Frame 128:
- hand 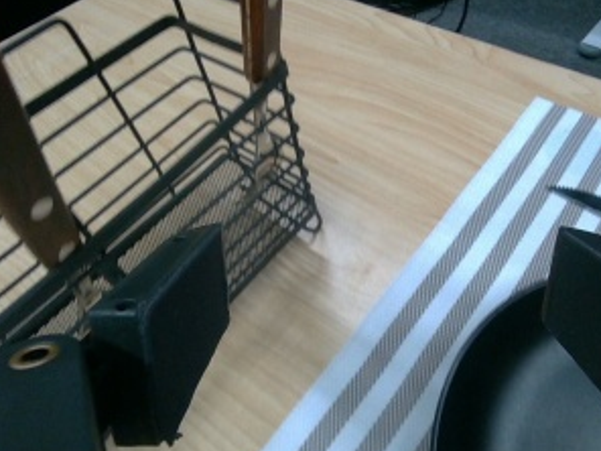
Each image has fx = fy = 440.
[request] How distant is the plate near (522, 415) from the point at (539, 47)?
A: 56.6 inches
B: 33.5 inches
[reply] A: 56.6 inches
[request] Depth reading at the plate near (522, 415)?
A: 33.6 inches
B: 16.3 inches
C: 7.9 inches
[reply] C: 7.9 inches
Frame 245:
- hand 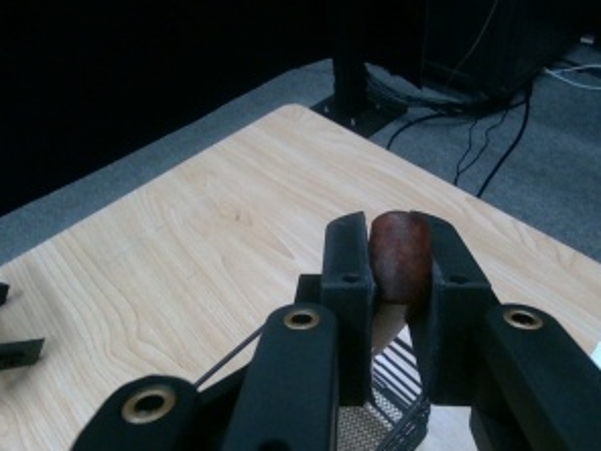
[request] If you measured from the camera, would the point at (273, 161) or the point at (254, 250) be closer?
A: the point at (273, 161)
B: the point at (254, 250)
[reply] B: the point at (254, 250)
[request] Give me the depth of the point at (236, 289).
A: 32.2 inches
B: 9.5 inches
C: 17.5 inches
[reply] C: 17.5 inches
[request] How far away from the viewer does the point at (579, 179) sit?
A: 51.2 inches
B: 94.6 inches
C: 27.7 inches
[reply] A: 51.2 inches
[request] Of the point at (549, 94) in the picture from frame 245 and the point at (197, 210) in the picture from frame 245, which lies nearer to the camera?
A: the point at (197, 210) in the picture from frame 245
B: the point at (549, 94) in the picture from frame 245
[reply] A: the point at (197, 210) in the picture from frame 245
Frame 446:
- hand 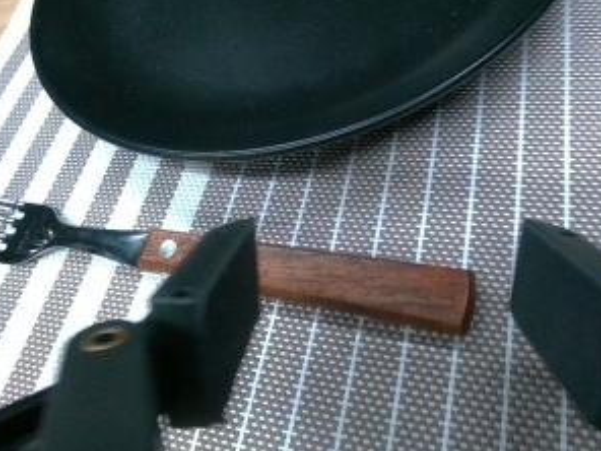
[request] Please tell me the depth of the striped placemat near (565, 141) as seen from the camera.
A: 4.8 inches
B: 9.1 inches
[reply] A: 4.8 inches
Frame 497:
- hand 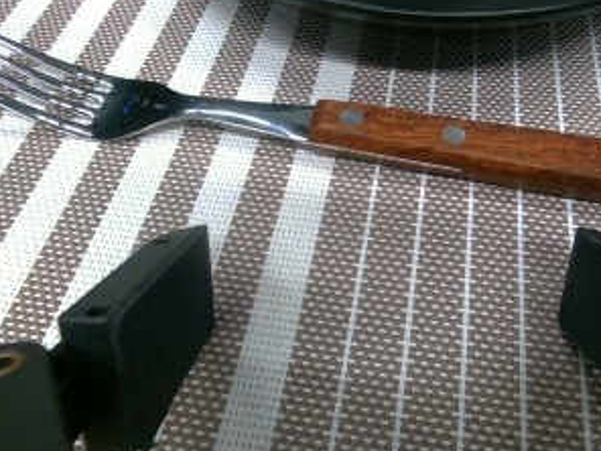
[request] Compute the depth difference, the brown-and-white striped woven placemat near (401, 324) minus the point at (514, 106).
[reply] -1.1 inches
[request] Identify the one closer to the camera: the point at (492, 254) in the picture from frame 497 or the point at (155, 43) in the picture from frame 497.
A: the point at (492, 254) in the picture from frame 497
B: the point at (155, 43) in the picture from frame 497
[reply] A: the point at (492, 254) in the picture from frame 497
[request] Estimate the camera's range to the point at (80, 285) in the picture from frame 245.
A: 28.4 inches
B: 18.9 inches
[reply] B: 18.9 inches
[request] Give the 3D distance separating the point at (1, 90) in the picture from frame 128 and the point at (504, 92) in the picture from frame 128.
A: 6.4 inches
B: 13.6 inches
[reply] B: 13.6 inches
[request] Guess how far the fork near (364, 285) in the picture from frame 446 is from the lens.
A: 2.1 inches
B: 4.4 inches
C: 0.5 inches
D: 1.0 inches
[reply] B: 4.4 inches
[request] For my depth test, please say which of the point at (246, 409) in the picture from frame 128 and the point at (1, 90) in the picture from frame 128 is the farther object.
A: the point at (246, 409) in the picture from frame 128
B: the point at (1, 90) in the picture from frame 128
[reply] A: the point at (246, 409) in the picture from frame 128
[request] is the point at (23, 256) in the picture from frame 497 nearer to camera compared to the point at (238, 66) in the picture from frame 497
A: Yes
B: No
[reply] A: Yes
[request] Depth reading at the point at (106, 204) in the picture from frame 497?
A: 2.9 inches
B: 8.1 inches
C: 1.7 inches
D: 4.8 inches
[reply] D: 4.8 inches
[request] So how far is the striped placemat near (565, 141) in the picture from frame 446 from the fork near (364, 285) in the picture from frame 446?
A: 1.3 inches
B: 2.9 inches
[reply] B: 2.9 inches
